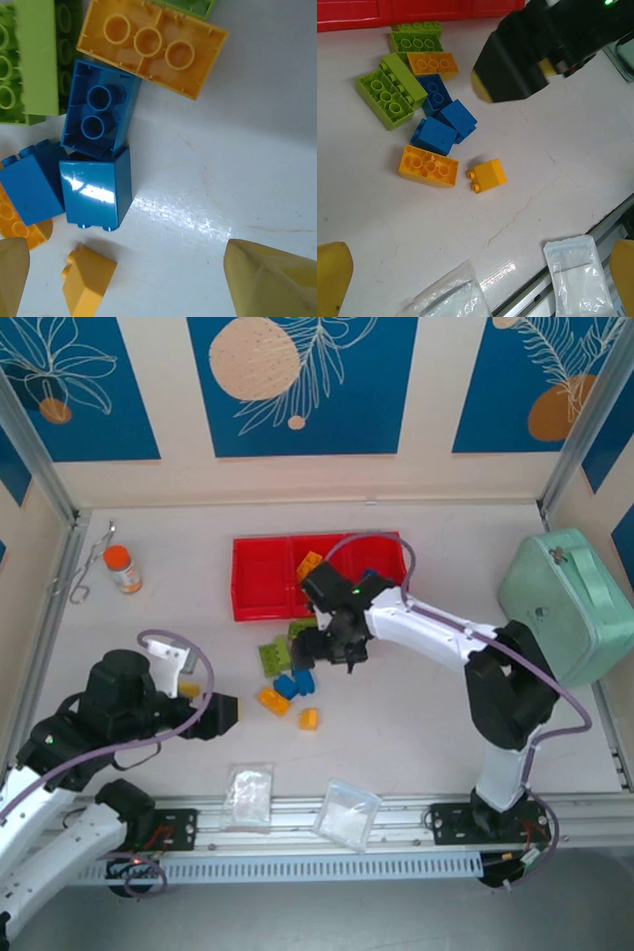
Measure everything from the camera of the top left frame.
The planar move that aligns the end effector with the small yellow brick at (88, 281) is 24 millimetres left and 73 millimetres down.
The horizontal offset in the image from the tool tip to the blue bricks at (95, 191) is 17 millimetres left.
